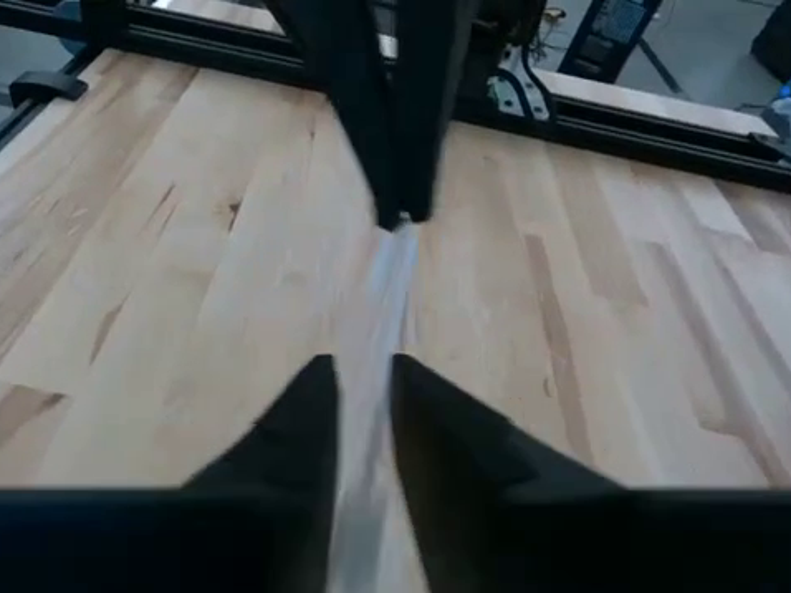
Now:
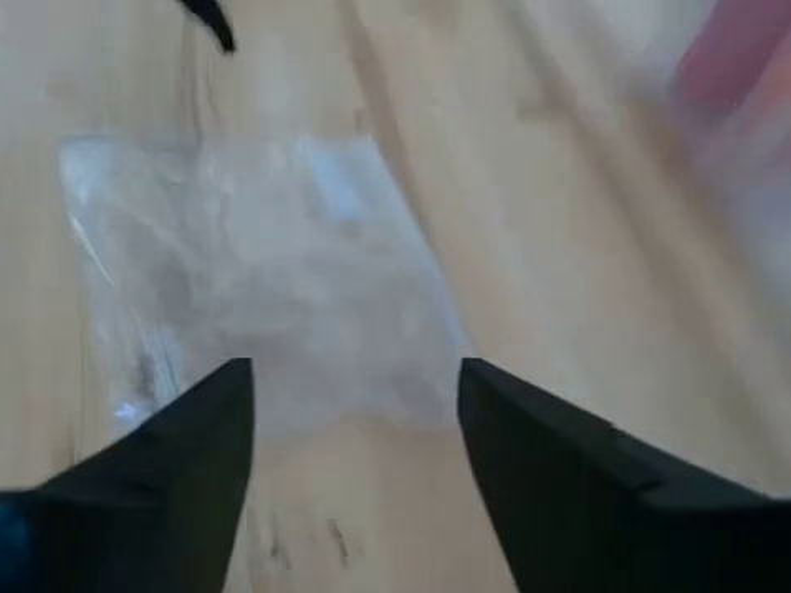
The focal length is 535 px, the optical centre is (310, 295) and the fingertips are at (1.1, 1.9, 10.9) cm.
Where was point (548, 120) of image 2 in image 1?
[732, 440]
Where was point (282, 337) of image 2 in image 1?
out of view
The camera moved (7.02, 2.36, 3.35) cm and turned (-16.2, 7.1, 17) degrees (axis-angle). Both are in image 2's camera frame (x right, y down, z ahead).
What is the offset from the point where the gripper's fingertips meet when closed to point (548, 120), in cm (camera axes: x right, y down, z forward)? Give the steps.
In image 1: (732, 440)
Lens distortion: small
Corrected for the turn = (732, 440) rotated by (16.2, -7.1, -17) degrees = (633, 174)
Shift in x = 633 - 548 = 85 px
Pixels from centre = 633 - 310 = 323 px
Depth = (focal length * move right - pixels from centre * move ahead) / shift = (535 * 7.02 - 323 * 3.35) / 85 = (3755.7 - 1082.05) / 85 = 2673.65 / 85 = 31.5 cm
Right of the camera ~ 14.2 cm
Down from the camera ~ -10.4 cm
Offset = (right, down, depth) - fingertips = (14.2, -10.4, 31.5) - (1.1, 1.9, 10.9) = (13.1, -12.3, 20.6) cm
Is that point where the fingertips would close? no
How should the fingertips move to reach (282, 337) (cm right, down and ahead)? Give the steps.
In image 1: out of view, so can't triangulate
Estimated depth ~ 22.9 cm
Right of the camera = (x - centre x) * depth / focal length = (282 - 310) * 22.9 / 535 = -1.2 cm
Down from the camera = (y - centre y) * depth / focal length = (337 - 295) * 22.9 / 535 = 1.8 cm
Offset = (right, down, depth) - fingertips = (-1.2, 1.8, 22.9) - (1.1, 1.9, 10.9) = (-2.3, -0.1, 12.0) cm
Is that point where the fingertips would close? no
